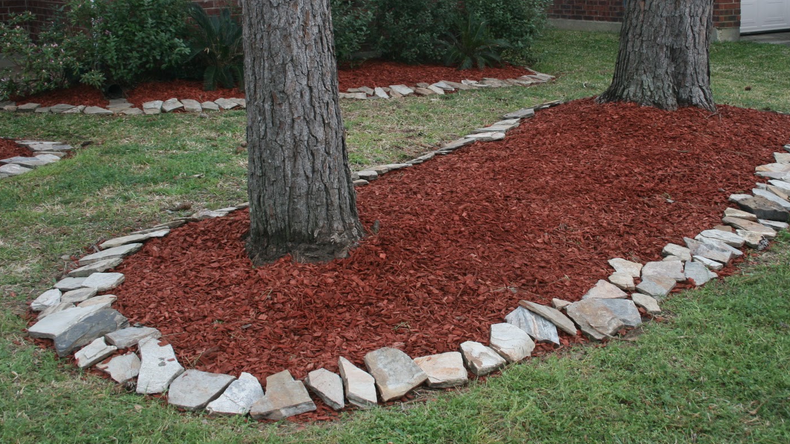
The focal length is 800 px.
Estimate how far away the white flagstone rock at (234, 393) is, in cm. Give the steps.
Edge pixels: (210, 414), (253, 375)
Actual size ≈ 20.8 cm
Apparent size = √((253 - 210)² + (414 - 375)²) = 58 px
Depth = focal length × actual size / apparent size = 800 × 20.8 / 58 = 286.9 cm
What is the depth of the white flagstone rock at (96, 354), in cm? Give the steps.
Edge pixels: (79, 367), (112, 345)
Actual size ≈ 15.9 cm
Apparent size = √((112 - 79)² + (367 - 345)²) = 40 px
Depth = focal length × actual size / apparent size = 800 × 15.9 / 40 = 318.0 cm
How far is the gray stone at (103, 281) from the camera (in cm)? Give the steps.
Edge pixels: (82, 281), (122, 282)
Actual size ≈ 18.9 cm
Apparent size = √((122 - 82)² + (282 - 281)²) = 40 px
Depth = focal length × actual size / apparent size = 800 × 18.9 / 40 = 378.0 cm
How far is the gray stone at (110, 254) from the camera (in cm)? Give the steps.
Edge pixels: (79, 260), (141, 247)
Actual size ≈ 32.7 cm
Apparent size = √((141 - 79)² + (260 - 247)²) = 63 px
Depth = focal length × actual size / apparent size = 800 × 32.7 / 63 = 415.2 cm
